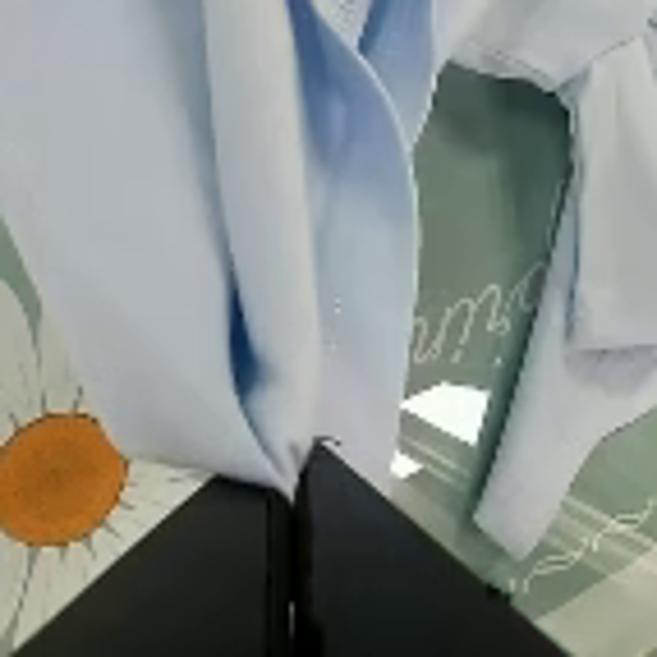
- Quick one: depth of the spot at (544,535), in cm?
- Roughly 39.2 centimeters.
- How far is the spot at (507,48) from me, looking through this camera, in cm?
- Roughly 30.9 centimeters.
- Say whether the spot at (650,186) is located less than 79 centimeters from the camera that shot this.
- Yes.
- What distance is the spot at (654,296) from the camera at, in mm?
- Roughly 368 millimeters.
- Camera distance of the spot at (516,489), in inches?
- Roughly 14.7 inches.
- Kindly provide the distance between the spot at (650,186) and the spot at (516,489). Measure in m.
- Roughly 0.109 meters.
